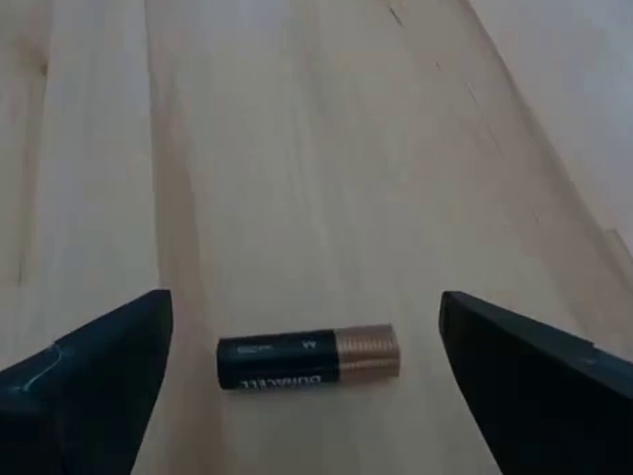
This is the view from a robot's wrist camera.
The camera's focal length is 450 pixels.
> State whether the black-and-copper battery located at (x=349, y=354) appears left or right of the gripper.
[a] right
[b] left
a
> From where this photo was taken, how far away is the black-and-copper battery?
[a] 2.7 inches
[b] 4.6 inches
b
